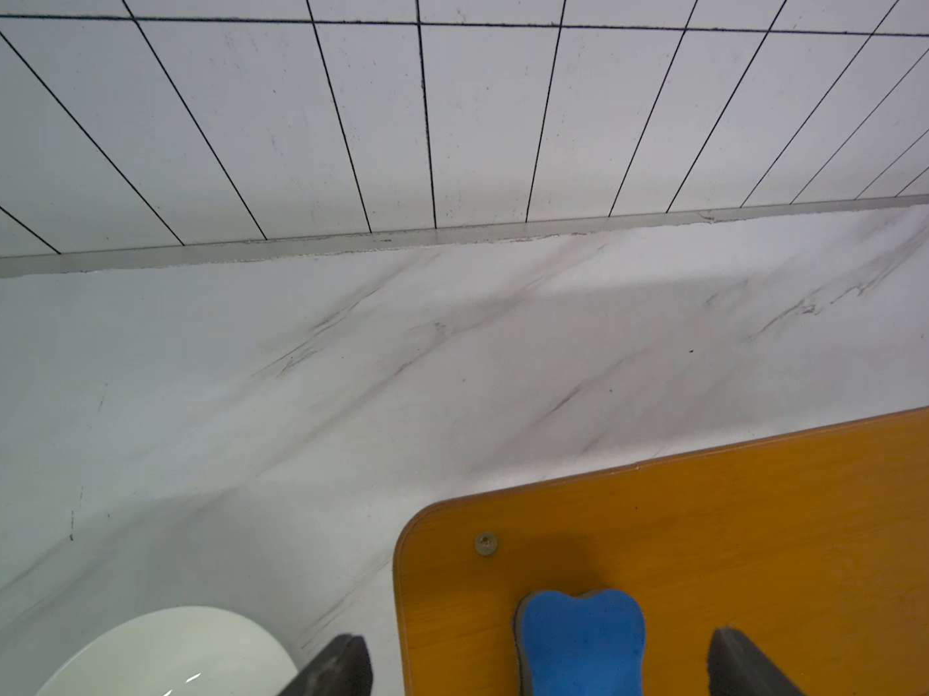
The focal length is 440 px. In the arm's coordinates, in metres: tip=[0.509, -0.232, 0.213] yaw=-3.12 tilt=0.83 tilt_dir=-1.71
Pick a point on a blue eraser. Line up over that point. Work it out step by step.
Blue eraser: at (580, 636)
Where the gripper would land: (498, 623)
Error right in the picture ≈ 0.022 m
Error up in the picture ≈ -0.001 m
Picture right, in the arm's axes = (cos(yaw), sin(yaw)) = (cos(-3.12), sin(-3.12)) = (-1.000, -0.022)
Picture up, in the arm's axes = (-sin(yaw), cos(yaw)) = (0.022, -1.000)
Move = error right × picture right + error up × picture up = 0.022 × (-1.000, -0.022) + (-0.001) × (0.022, -1.000) = (-0.022, 0.001) m
Goal = tip + move = (0.509, -0.232) + (-0.022, 0.001) = (0.487, -0.231) m
Distance to move = √((-0.022)² + 0.001²) = 0.022 m
Lined up before moving (within 0.02 m)? 0.022 ≥ 0.02, so no
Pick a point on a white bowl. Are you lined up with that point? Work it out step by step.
White bowl: at (167, 685)
Where the gripper would land: (498, 623)
Error right in the picture ≈ -0.158 m
Error up in the picture ≈ -0.038 m
Picture right, in the arm's axes = (cos(yaw), sin(yaw)) = (cos(-3.12), sin(-3.12)) = (-1.000, -0.022)
Picture up, in the arm's axes = (-sin(yaw), cos(yaw)) = (0.022, -1.000)
Move = error right × picture right + error up × picture up = -0.158 × (-1.000, -0.022) + (-0.038) × (0.022, -1.000) = (0.157, 0.041) m
Goal = tip + move = (0.509, -0.232) + (0.157, 0.041) = (0.666, -0.191) m
Distance to move = √(0.157² + 0.041²) = 0.162 m
Lined up (within 0.02 m)? 0.162 ≥ 0.02, so no
